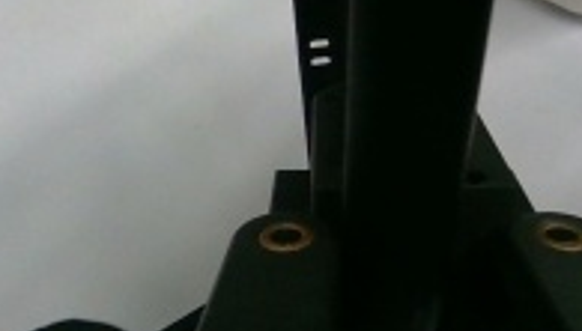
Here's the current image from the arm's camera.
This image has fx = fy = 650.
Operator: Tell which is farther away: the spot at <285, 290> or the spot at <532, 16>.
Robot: the spot at <532, 16>
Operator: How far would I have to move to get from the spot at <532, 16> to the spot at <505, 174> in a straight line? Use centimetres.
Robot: 23.4 cm
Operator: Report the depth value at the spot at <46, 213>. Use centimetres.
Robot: 22.0 cm
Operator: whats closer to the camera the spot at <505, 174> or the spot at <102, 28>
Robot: the spot at <505, 174>
